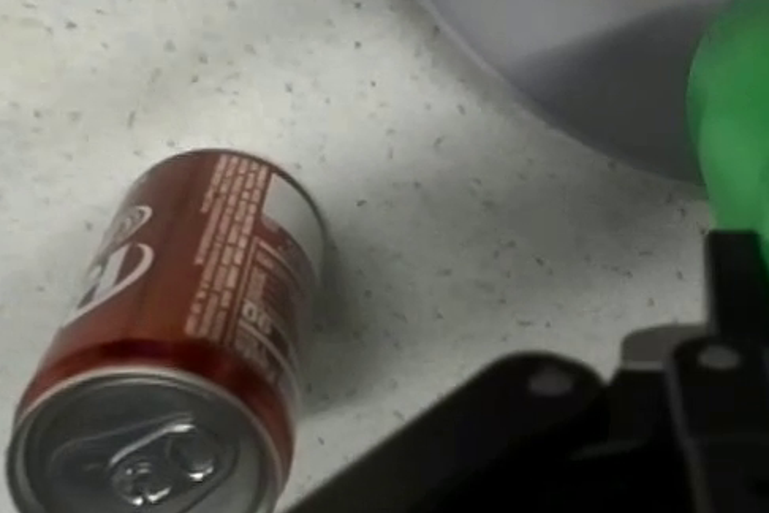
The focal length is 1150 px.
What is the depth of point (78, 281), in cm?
33.1
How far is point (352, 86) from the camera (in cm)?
31.2
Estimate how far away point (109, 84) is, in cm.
30.6
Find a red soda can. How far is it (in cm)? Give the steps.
Location: (147, 467)
Edge pixels: (65, 316), (295, 411)
Apparent span = sqrt((295 - 65)^2 + (411 - 316)^2) = 249 px
Actual span: about 5.2 cm
Distance from the camera = focal length * actual span / apparent span = 1150 * 5.2 / 249 = 24.0 cm
